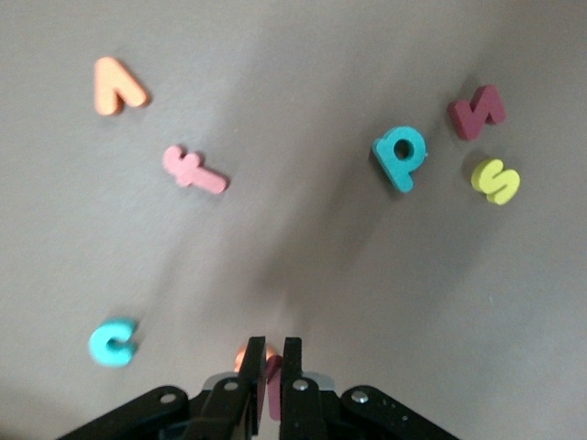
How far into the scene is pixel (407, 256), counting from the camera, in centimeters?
About 21 cm from the camera.
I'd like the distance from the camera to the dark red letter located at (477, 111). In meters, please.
It's about 0.18 m away.
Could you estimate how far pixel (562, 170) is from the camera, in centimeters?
The camera is 20 cm from pixel (562, 170).
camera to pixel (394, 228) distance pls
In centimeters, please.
Somewhere near 20 cm.
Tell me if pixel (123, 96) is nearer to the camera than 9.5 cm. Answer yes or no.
no
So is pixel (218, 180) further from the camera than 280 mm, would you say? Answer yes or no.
no
